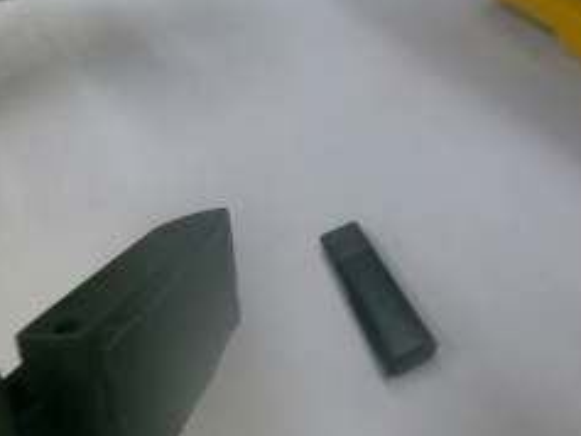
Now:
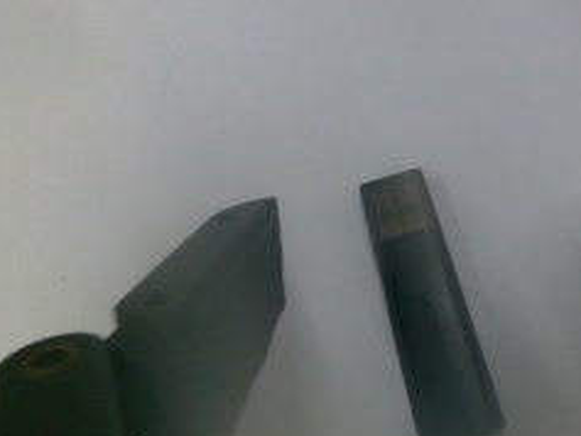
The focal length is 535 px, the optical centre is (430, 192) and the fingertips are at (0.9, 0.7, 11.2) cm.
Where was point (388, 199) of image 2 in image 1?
[338, 238]
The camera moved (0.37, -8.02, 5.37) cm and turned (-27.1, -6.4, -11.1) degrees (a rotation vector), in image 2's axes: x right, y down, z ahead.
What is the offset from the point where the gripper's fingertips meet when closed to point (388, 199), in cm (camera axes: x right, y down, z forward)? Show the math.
In image 1: (338, 238)
Lens distortion: small
With the camera's turn undone = (338, 238) rotated by (27.1, 6.4, 11.1) degrees = (413, -38)
Parallax in y = -38 − 199 = -237 px
Pixels from centre = -38 − 192 = -230 px
Depth = (focal length × move down − pixels from centre × move ahead) / parallax = (535 × (-8.02) − (-230) × 5.37) / (-237) = (-4290.7 − (-1235.1)) / (-237) = -3055.6 / (-237) = 12.9 cm
Right of the camera = (x − centre x) × depth / focal length = (388 − 430) × 12.9 / 535 = -1.0 cm
Down from the camera = (y − centre y) × depth / focal length = (199 − 192) × 12.9 / 535 = 0.2 cm
From the fingertips = (right, down, depth) − fingertips = (-1.0, 0.2, 12.9) − (0.9, 0.7, 11.2) = (-1.9, -0.5, 1.7) cm
Between the fingers? no
